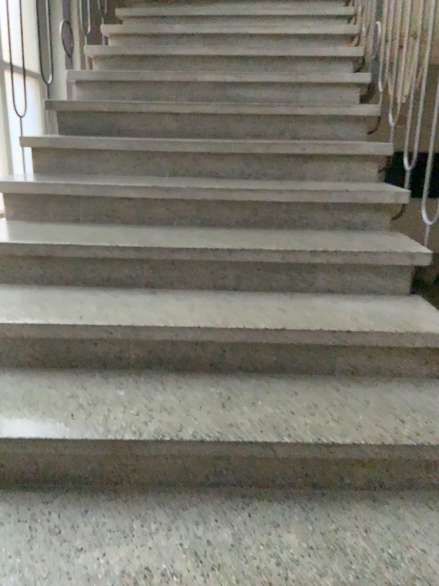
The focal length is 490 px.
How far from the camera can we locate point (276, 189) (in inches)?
75.6

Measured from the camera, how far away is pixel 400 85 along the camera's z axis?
2.06m

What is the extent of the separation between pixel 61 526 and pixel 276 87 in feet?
7.55

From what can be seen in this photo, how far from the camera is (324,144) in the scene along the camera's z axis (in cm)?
212

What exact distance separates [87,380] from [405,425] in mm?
864

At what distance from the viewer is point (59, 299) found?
1.58 meters

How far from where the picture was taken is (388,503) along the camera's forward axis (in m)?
1.18

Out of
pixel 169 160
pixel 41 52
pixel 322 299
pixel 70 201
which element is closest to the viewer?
pixel 322 299

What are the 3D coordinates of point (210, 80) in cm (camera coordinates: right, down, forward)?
(-5, -114, 270)

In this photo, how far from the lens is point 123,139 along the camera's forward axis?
2.27 metres

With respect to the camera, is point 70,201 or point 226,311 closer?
point 226,311

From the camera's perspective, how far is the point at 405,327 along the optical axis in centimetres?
141

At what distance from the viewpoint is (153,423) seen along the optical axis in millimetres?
1199

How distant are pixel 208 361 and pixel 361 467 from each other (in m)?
0.50

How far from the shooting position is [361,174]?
2.09 m

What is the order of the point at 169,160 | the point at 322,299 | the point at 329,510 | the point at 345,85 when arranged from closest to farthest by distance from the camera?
1. the point at 329,510
2. the point at 322,299
3. the point at 169,160
4. the point at 345,85

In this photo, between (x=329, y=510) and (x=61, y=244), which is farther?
(x=61, y=244)

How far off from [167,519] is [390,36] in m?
2.19

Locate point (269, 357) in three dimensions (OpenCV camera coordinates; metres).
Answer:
(0.15, 0.21, 1.44)

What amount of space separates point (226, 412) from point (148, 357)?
1.06 feet

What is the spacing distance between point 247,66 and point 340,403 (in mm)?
2159

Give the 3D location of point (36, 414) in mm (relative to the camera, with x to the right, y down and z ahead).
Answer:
(-454, 319, 1226)
